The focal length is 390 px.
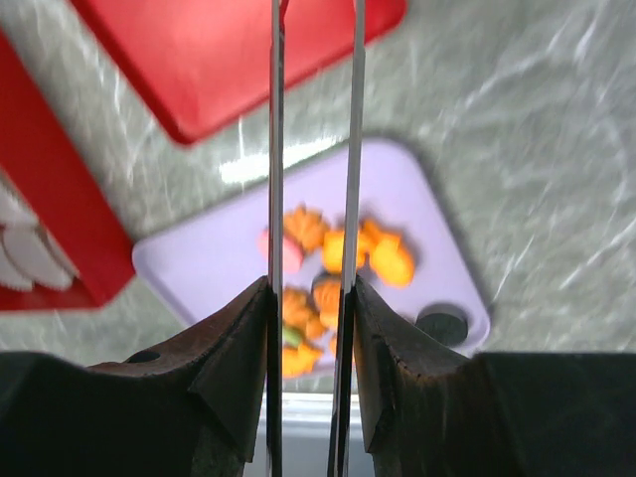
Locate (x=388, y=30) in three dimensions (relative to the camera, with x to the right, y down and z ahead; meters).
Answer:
(0.038, -0.125, 0.236)

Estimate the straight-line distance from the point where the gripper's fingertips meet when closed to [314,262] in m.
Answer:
0.20

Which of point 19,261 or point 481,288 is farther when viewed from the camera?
point 19,261

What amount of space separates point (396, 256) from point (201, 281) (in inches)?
8.34

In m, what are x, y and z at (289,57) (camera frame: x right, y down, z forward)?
(-0.024, -0.119, 0.258)

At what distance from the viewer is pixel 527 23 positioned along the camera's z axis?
0.22m

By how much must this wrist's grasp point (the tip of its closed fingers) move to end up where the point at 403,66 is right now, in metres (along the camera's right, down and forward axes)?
(0.056, -0.128, 0.100)

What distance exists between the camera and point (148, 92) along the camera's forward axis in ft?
0.97

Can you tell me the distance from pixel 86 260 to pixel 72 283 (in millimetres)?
99

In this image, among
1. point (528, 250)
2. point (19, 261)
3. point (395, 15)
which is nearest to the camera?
point (395, 15)

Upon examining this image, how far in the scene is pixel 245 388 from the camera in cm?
10.1

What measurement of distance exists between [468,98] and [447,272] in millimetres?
142

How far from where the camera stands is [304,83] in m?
0.27

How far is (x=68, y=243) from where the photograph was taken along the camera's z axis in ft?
1.10

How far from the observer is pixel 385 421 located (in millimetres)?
64

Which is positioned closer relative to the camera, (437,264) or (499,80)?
(499,80)

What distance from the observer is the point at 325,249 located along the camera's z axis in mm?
323

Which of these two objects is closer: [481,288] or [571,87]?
[571,87]

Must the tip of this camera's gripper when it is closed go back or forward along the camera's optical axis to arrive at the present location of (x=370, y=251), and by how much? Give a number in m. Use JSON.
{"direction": "forward", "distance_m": 0.163}

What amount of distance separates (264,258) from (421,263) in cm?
14.2

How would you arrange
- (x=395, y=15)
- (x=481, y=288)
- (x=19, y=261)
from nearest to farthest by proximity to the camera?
(x=395, y=15), (x=481, y=288), (x=19, y=261)

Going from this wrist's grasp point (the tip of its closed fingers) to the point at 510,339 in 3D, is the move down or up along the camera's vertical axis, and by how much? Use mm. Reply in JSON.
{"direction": "down", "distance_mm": 76}

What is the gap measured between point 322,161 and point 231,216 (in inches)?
4.08

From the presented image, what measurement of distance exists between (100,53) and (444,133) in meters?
0.26

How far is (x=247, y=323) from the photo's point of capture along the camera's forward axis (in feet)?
0.34

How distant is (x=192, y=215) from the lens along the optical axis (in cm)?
36.1

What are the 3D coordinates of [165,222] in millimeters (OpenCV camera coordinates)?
(-153, -14, 374)
